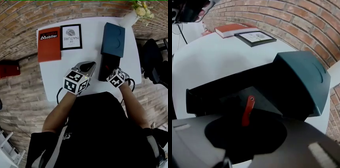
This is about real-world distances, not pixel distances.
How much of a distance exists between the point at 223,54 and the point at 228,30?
17.9cm

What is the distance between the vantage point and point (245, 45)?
23.0cm

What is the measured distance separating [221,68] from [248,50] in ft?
0.431

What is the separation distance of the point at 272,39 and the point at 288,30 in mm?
137

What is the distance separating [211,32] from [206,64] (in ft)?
3.927

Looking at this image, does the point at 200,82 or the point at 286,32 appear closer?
the point at 200,82

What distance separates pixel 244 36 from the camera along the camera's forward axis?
254 millimetres

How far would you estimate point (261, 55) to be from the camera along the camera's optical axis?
8.44 inches

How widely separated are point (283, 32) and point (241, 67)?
38.2cm

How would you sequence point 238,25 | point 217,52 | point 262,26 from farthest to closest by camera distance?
point 262,26, point 238,25, point 217,52

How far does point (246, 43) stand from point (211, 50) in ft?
0.520

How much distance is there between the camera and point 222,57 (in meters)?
0.176

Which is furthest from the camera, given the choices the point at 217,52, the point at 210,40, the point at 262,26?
the point at 262,26

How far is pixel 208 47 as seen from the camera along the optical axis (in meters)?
0.187

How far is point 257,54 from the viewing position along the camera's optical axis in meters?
0.214

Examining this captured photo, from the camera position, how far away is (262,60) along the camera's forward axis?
0.203m

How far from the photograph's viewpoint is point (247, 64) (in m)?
0.181

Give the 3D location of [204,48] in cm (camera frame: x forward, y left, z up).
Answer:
(18.1, 22.7, 15.8)

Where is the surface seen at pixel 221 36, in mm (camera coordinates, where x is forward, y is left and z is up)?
(241, 190, 267)

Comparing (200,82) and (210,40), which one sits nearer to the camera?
(200,82)

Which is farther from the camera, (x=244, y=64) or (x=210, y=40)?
(x=210, y=40)

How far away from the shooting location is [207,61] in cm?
15.7

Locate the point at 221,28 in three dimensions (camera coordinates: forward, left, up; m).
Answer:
(0.234, 0.193, 0.328)
